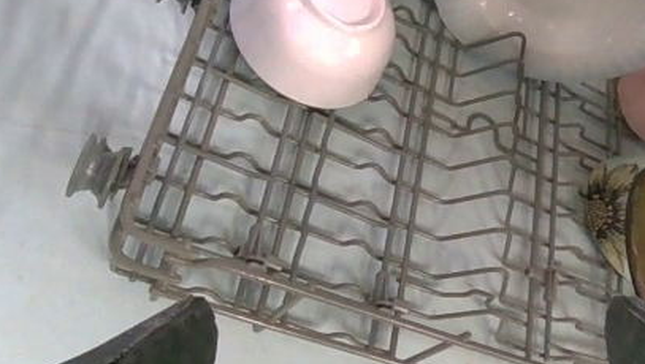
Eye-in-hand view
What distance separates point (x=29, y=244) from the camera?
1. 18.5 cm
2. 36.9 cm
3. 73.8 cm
2
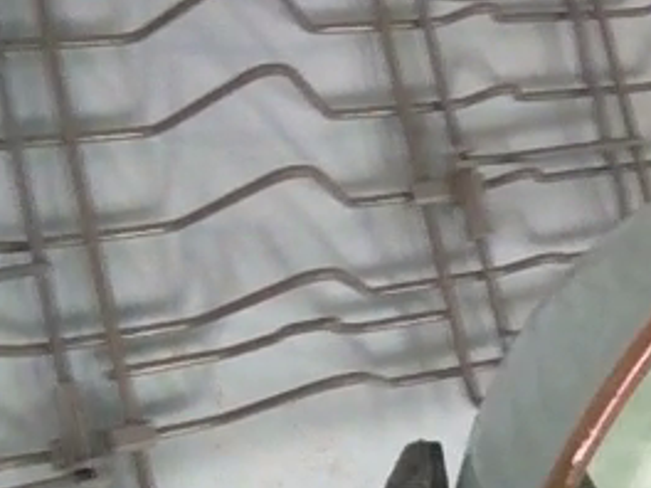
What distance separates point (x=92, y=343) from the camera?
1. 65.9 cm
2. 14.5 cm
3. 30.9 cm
3
